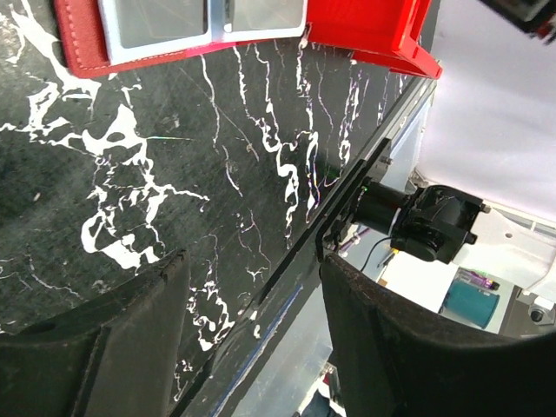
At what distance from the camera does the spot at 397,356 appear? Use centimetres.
6.9

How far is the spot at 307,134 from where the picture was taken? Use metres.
0.335

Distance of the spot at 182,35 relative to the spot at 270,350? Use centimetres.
41.3

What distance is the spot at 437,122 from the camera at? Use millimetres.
715

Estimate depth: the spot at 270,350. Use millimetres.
485

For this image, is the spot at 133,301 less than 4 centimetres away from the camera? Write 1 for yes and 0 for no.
0

